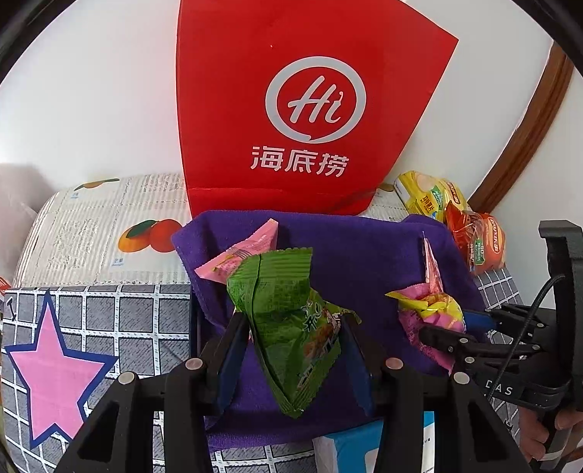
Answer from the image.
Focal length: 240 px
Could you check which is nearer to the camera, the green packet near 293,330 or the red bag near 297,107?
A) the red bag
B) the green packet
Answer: B) the green packet
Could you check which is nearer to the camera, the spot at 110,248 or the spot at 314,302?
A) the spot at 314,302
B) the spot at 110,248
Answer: A) the spot at 314,302
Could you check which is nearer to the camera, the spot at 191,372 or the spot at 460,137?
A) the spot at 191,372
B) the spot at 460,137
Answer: A) the spot at 191,372
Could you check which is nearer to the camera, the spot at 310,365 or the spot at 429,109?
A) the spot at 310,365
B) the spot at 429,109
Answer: A) the spot at 310,365
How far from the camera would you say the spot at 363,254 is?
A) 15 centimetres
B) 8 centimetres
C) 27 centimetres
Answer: C) 27 centimetres
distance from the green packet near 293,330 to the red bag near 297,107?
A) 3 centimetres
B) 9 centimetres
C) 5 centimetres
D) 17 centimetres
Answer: D) 17 centimetres
